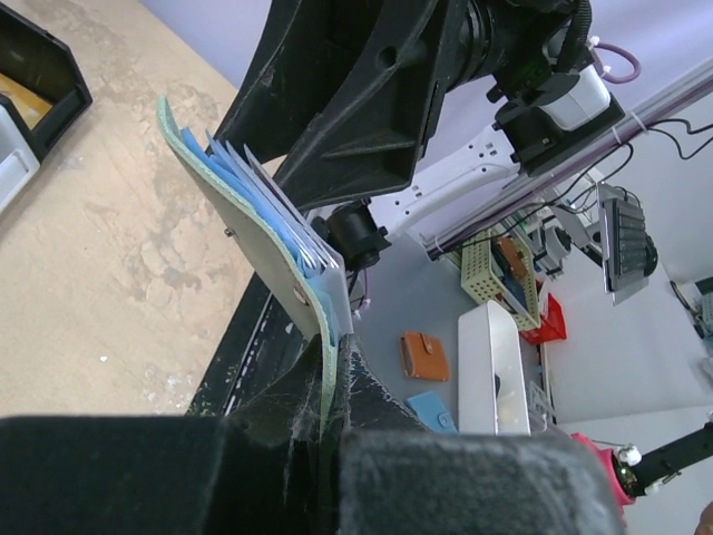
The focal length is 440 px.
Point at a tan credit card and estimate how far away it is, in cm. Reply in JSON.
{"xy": [33, 108], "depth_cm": 47.4}
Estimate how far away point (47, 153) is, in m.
0.436
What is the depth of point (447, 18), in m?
0.168
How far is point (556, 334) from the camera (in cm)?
307.7
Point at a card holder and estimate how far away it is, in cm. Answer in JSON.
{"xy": [425, 359], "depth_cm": 73.7}
